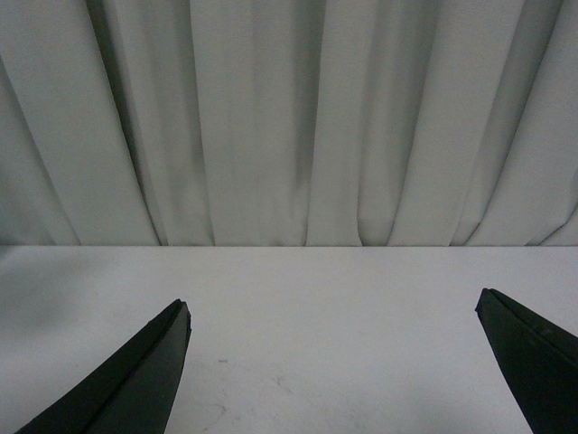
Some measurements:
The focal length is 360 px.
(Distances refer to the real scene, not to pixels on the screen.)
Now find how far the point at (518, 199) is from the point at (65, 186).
64.6 centimetres
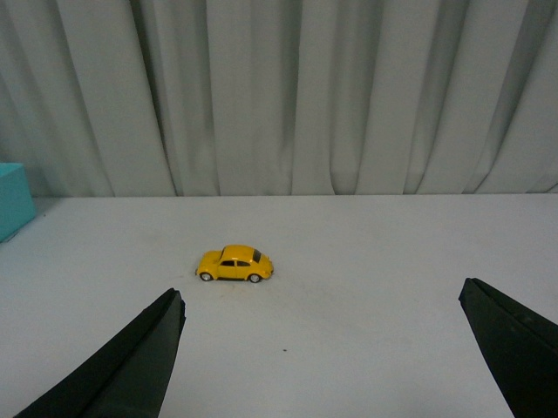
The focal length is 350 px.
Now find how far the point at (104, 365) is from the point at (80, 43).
59.8 centimetres
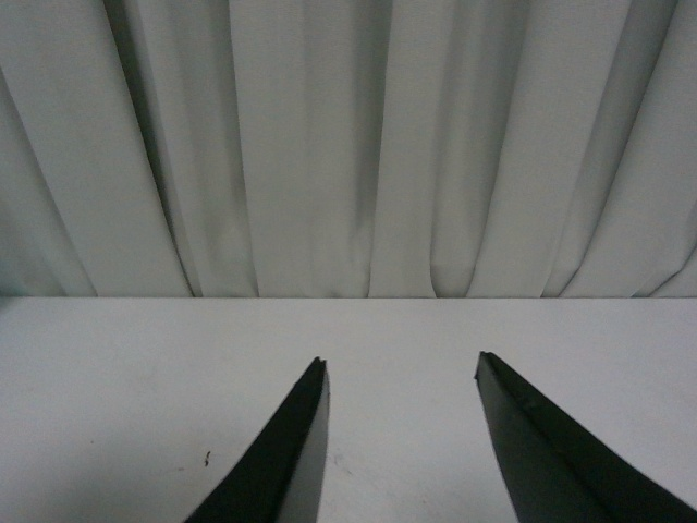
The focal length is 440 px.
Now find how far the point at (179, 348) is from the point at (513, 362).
38.2 centimetres
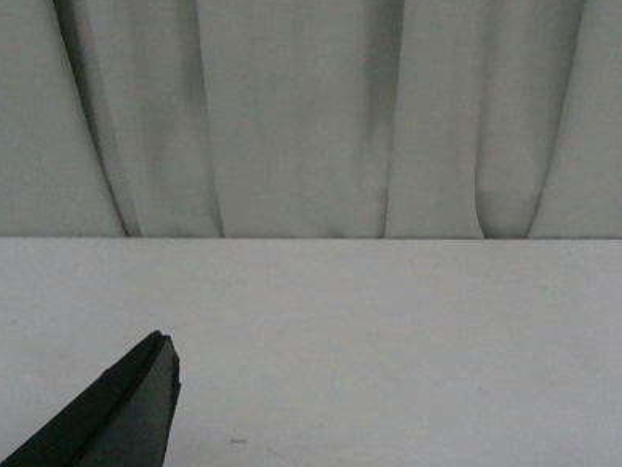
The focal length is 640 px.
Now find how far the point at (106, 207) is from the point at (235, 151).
14.4 centimetres
